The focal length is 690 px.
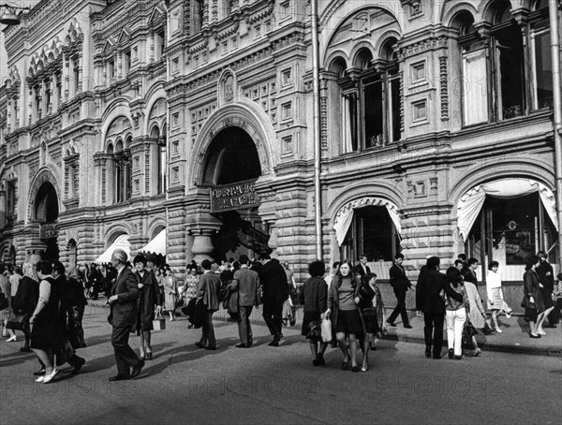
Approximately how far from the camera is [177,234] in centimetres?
2886

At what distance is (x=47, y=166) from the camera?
138 feet

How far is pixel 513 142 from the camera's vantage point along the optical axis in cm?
1658

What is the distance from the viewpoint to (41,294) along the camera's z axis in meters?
9.80

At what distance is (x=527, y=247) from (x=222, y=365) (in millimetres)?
9049

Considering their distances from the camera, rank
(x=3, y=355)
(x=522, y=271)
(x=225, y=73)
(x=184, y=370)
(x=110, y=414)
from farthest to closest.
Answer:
(x=225, y=73) > (x=522, y=271) > (x=3, y=355) > (x=184, y=370) > (x=110, y=414)

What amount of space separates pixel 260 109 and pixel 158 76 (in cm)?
872

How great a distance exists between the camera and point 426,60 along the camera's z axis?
61.3 feet

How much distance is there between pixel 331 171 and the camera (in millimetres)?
22156

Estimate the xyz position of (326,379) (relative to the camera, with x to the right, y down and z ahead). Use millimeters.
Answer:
(643, 2365, 9758)

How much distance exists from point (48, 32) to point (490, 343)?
3744cm

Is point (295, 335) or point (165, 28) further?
point (165, 28)

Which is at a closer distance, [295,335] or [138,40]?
[295,335]

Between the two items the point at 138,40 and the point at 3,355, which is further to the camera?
the point at 138,40

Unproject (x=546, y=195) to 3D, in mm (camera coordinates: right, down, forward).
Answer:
(6128, -400, 15922)

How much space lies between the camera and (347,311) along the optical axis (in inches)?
420

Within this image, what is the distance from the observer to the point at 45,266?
9.93 m

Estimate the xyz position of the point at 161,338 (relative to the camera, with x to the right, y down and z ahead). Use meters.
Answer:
(-2.69, 2.84, 15.55)

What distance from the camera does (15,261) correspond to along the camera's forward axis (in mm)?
46844

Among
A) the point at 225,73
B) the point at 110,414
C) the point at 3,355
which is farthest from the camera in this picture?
the point at 225,73

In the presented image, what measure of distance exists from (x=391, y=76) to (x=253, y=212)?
10.5 meters

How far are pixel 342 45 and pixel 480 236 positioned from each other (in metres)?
7.83

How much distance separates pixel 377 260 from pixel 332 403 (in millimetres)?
13312
